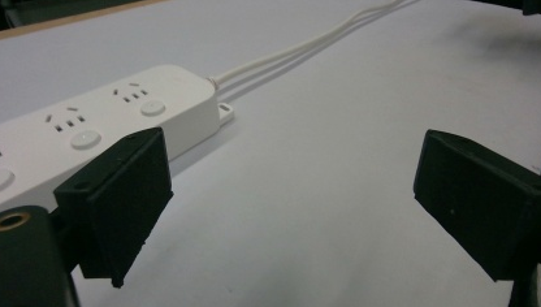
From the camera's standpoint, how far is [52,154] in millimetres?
146

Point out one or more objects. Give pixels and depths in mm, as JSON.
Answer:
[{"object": "power strip", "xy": [94, 135], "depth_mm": 153}]

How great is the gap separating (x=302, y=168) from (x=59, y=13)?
1.804m

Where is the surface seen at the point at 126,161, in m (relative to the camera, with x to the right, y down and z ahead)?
(-0.039, 0.002, 0.076)

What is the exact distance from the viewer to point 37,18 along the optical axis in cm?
135.0

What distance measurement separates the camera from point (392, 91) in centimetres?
26.4

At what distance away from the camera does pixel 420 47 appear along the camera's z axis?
34.8cm

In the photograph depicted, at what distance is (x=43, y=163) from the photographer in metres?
0.141

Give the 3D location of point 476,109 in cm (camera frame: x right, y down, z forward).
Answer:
(18.1, -3.8, 24.5)

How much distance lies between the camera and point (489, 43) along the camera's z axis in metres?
0.367

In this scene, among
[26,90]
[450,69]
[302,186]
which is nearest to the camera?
[302,186]

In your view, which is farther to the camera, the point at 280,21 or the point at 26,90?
the point at 280,21

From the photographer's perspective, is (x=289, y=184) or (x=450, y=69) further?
(x=450, y=69)

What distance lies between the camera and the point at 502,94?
0.873ft

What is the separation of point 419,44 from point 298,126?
0.242m

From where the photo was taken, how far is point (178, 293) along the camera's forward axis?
12.6 centimetres

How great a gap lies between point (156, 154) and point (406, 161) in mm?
166

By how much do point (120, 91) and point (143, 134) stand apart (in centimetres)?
12.4
